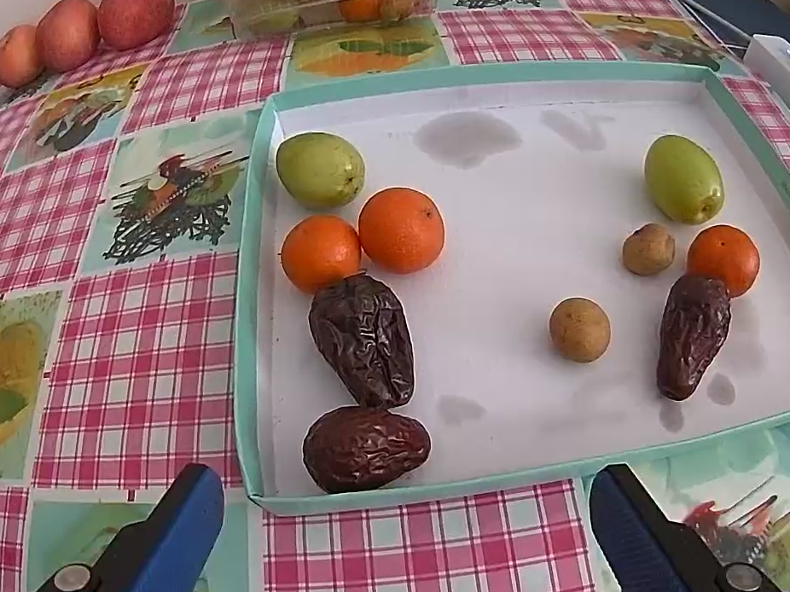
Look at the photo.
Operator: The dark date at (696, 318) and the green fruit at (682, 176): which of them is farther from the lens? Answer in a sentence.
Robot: Of the dark date at (696, 318) and the green fruit at (682, 176), the more distant from the viewpoint is the green fruit.
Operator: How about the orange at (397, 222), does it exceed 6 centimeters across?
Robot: no
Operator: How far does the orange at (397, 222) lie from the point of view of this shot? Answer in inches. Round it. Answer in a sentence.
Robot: The orange at (397, 222) has a depth from the camera of 8 inches.
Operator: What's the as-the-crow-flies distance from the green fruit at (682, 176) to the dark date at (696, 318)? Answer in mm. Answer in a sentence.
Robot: The 3D distance between the green fruit at (682, 176) and the dark date at (696, 318) comes to 79 millimeters.
